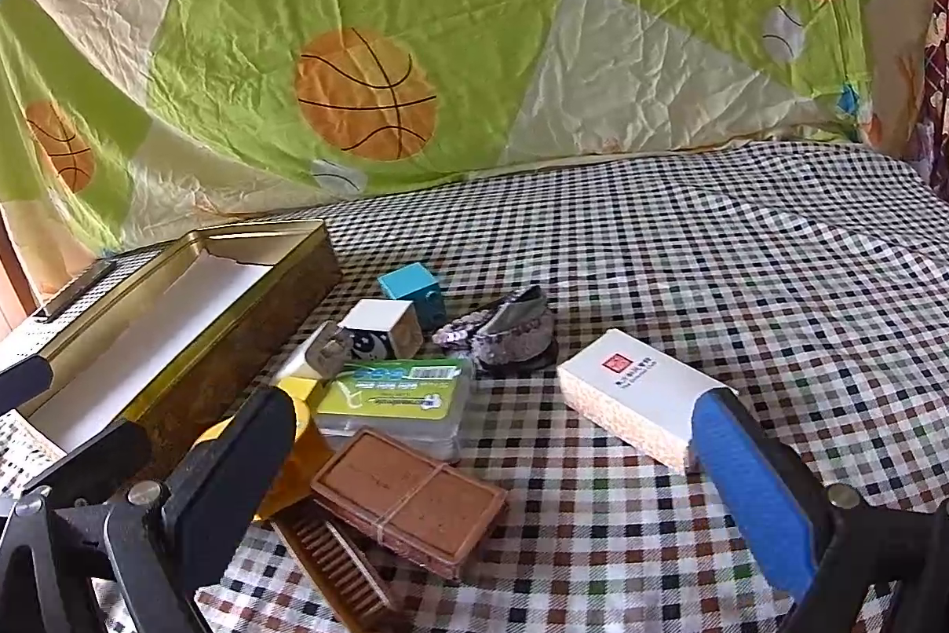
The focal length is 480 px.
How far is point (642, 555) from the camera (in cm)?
14.8
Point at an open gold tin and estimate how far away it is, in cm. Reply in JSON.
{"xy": [228, 331], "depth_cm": 27.1}
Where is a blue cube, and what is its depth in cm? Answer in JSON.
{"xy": [413, 288], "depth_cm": 30.5}
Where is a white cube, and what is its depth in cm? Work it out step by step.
Position in the image: (381, 327)
Edge pixels: (344, 330), (421, 328)
Span in pixels = √((421 - 344)² + (330 - 328)²) = 77 px
Real span ≈ 4.7 cm
Depth = focal length · real span / span in pixels = 480 · 4.7 / 77 = 29.3 cm
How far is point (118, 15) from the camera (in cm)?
42.1
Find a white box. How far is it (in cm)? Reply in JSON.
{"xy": [636, 398], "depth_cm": 19.4}
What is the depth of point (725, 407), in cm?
9.3
